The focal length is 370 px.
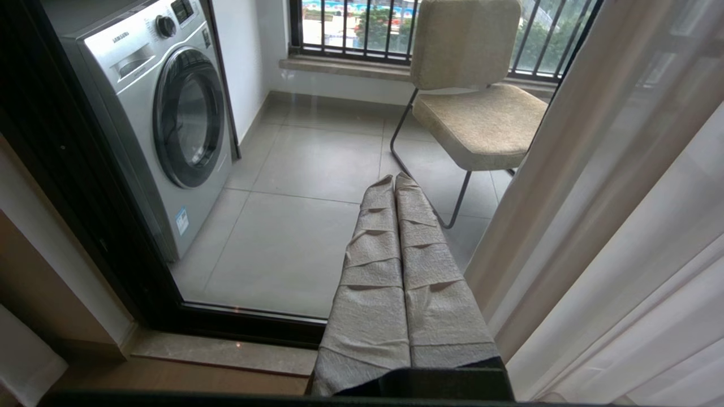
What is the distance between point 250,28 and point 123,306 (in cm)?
135.8

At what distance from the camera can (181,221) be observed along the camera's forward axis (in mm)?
1271

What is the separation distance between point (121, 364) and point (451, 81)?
163.1 cm

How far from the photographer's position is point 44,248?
769 millimetres

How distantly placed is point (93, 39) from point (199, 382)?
93.0 centimetres

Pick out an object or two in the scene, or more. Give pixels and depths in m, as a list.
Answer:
- stone sill [226, 350]: 1.121 m

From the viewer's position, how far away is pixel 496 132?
1443 mm

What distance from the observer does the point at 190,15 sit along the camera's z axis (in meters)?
1.167

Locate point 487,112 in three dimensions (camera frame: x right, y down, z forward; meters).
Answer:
(0.528, -0.427, 1.568)

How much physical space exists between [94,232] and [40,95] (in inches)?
13.69

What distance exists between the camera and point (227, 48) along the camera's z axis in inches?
58.80

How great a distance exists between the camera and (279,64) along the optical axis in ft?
6.654

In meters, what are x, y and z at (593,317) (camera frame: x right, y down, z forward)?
(0.507, 0.235, 0.813)

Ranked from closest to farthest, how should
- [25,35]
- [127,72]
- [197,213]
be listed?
[25,35]
[127,72]
[197,213]

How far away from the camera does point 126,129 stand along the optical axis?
943 mm

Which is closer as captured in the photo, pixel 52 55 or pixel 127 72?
pixel 52 55

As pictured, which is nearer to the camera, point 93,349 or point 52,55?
point 52,55

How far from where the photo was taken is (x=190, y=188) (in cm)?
128.0
